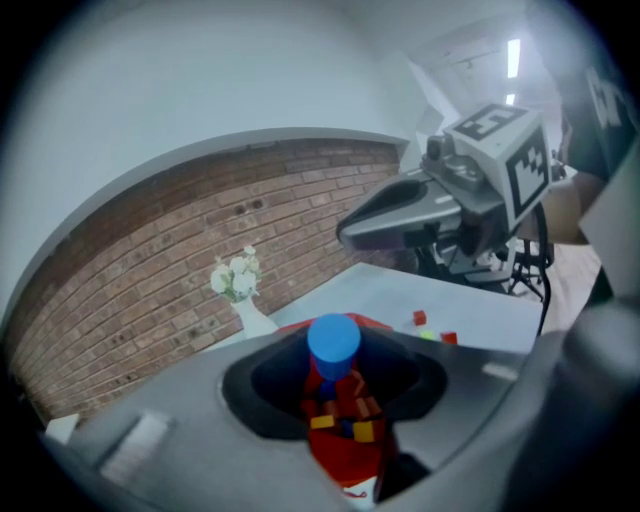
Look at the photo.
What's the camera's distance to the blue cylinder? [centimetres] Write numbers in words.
Nine centimetres.
